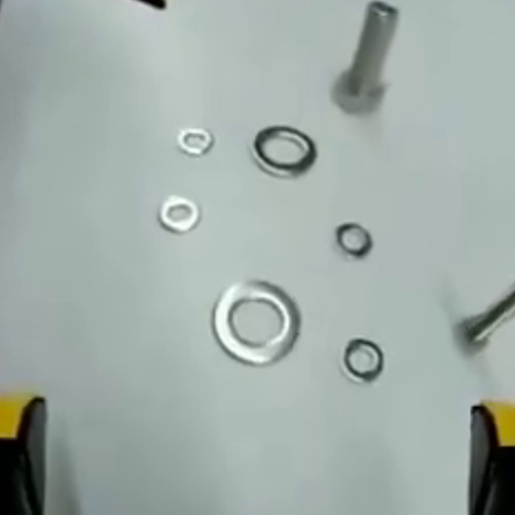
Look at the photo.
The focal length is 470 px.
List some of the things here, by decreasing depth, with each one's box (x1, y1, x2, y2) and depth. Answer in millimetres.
silver metal bolt: [333, 0, 400, 113]; 265 mm
silver metal washer: [253, 127, 317, 178]; 253 mm
silver metal washer: [178, 129, 213, 155]; 252 mm
silver metal washer: [158, 195, 200, 233]; 222 mm
silver metal washer: [335, 222, 373, 260]; 220 mm
silver metal washer: [213, 280, 300, 366]; 200 mm
silver metal washer: [342, 337, 384, 384]; 183 mm

